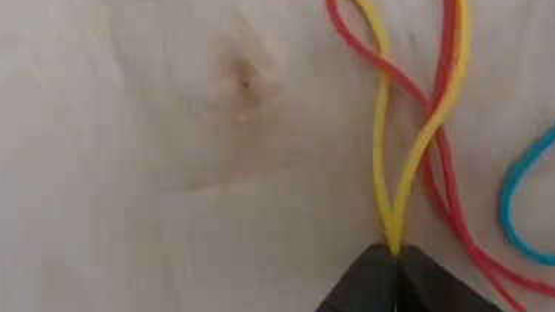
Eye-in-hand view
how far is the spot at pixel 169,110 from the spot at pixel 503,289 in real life 84 millimeters
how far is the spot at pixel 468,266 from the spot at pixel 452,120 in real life 33 millimeters
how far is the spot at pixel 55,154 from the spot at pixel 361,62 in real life 70 millimeters
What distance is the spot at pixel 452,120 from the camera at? 99 millimeters
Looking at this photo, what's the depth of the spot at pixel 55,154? 113 millimeters
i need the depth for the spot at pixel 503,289 100 millimeters
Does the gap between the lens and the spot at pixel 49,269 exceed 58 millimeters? Yep
